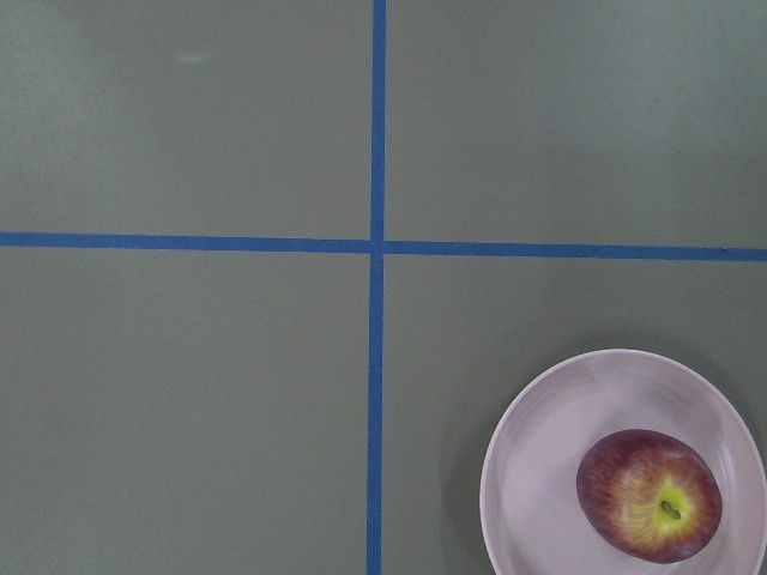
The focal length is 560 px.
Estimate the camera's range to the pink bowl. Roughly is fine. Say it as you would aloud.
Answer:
thirty-nine centimetres
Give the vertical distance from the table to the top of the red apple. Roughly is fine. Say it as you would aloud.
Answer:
eight centimetres
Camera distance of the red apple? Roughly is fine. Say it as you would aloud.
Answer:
thirty-three centimetres
